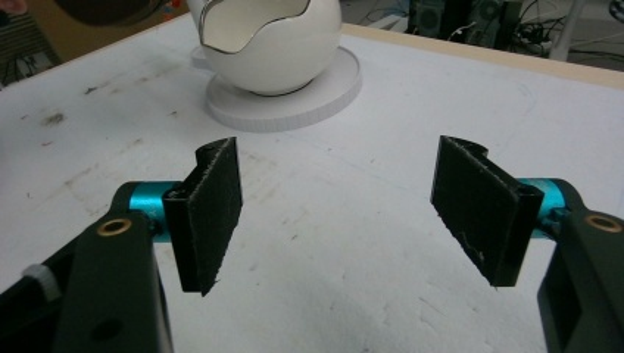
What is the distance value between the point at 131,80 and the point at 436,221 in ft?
1.39

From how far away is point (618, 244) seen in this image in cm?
6.3

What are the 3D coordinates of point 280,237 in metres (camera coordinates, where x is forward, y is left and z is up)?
(0.209, 0.020, -0.040)

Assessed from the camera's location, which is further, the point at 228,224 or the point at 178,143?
the point at 178,143

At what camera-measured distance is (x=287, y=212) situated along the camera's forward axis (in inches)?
8.81

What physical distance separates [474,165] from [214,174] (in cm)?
7.3

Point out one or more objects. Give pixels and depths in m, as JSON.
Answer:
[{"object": "bowl", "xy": [268, 44], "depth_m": 0.253}, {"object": "mat", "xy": [284, 108], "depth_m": 0.297}]

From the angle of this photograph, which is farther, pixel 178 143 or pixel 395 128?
pixel 178 143

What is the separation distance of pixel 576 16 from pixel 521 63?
1.47 meters

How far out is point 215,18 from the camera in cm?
32.1

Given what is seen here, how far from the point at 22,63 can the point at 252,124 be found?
2.26 meters

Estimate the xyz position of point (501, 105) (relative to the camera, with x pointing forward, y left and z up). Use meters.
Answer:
(0.277, -0.165, 0.062)

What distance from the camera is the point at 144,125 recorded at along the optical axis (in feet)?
1.11

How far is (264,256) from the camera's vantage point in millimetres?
200

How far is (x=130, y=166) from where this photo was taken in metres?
0.29

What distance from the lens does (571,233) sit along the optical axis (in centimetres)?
6.7

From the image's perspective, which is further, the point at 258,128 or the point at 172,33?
the point at 172,33

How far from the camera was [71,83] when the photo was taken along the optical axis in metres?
0.45
